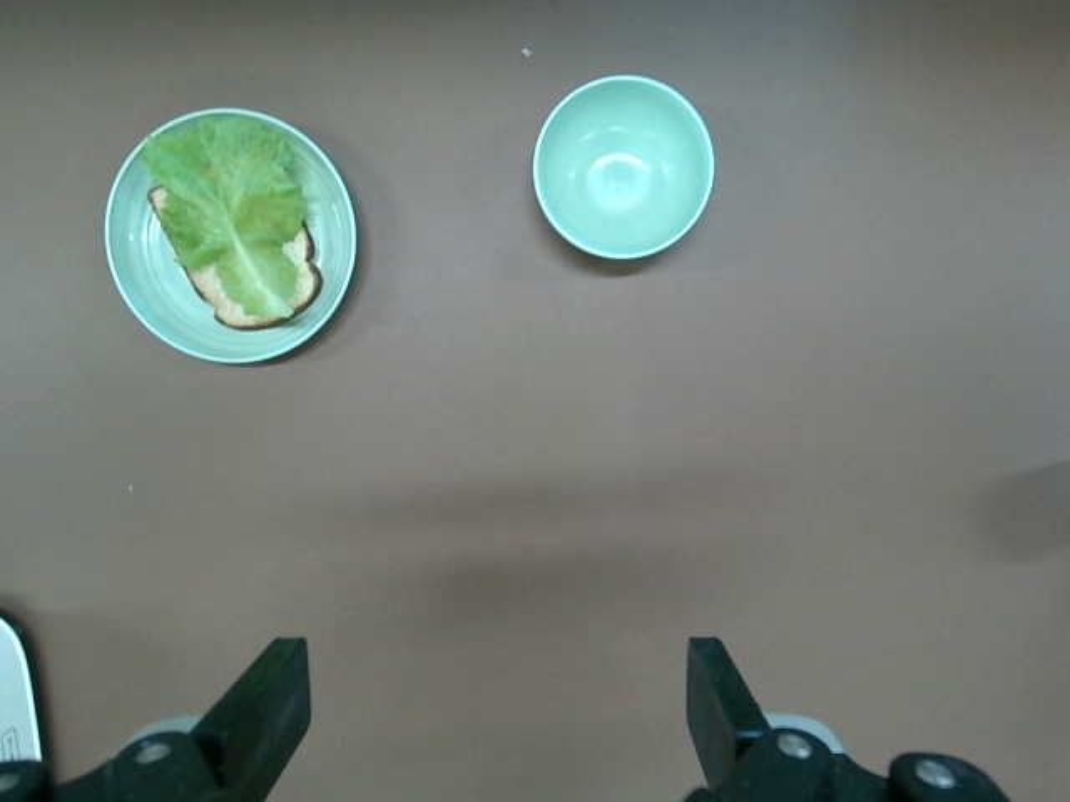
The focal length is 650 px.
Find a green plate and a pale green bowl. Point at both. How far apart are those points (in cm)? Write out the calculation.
Green plate: pixel (157, 291), depth ≈ 52.5 cm
Pale green bowl: pixel (622, 149), depth ≈ 52.0 cm
Gap across the image ≈ 39.5 cm
Depth gap = 52.5 − 52.0 = 0.5 cm
Straight-line distance = √(gap across the image² + depth gap²) = √(39.5² + 0.5²) = 39.5 cm
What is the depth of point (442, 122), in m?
0.533
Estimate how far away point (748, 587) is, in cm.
56.5
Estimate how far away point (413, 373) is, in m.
0.549
